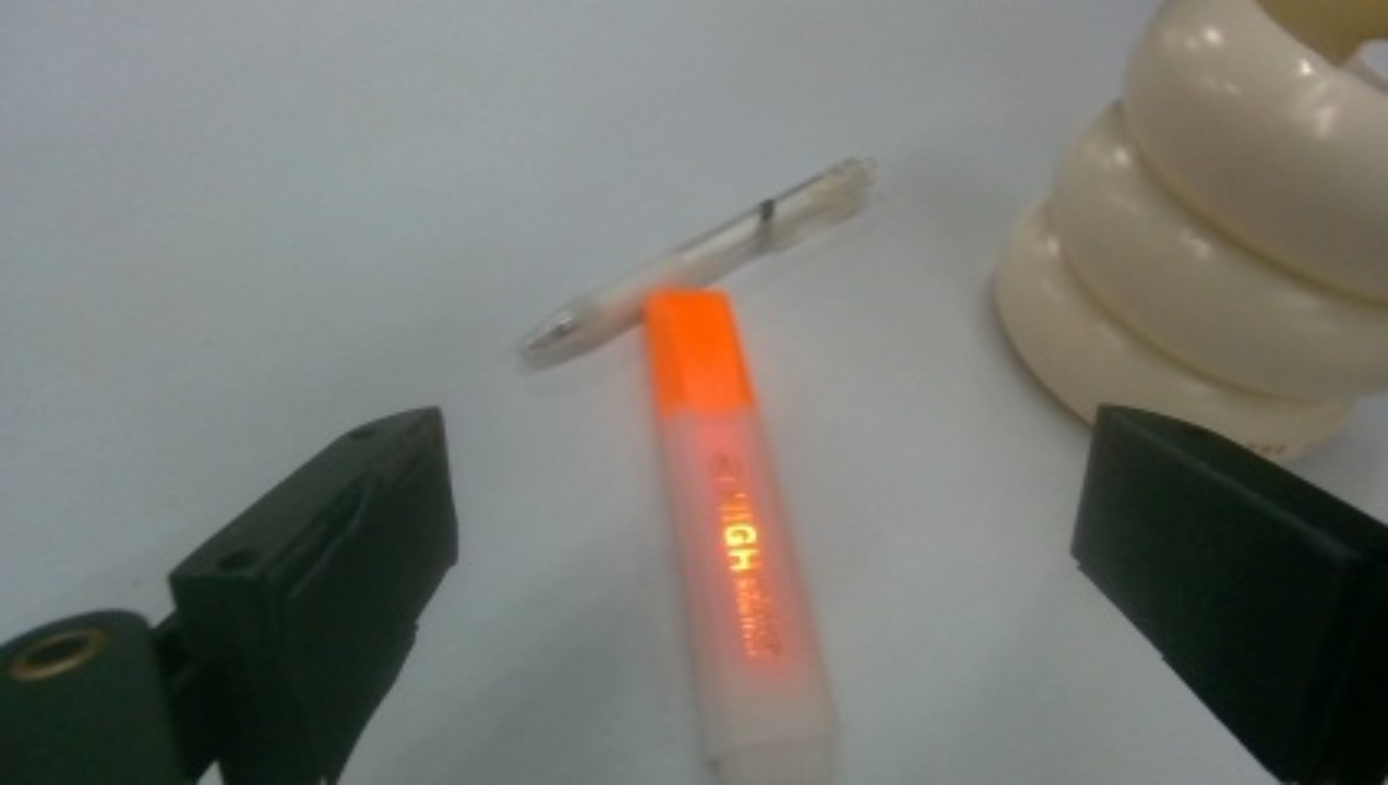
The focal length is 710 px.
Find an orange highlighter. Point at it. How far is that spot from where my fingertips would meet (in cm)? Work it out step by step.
Where the fingertips would meet: pixel (754, 440), depth ~ 11.4 cm
Orange highlighter: pixel (767, 724), depth ~ 14.5 cm
Forward = object depth - fingertip depth = 14.5 - 11.4 = 3.1 cm
Right of the fingertips ~ 0.5 cm
Down from the fingertips ~ 6.0 cm
Straight-line distance = sqrt(forward**2 + right**2 + down**2) = sqrt(3.1**2 + 0.5**2 + 6.0**2) = 6.8 cm
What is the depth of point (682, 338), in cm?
18.3
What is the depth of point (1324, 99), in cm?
13.6
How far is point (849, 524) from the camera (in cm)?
17.6
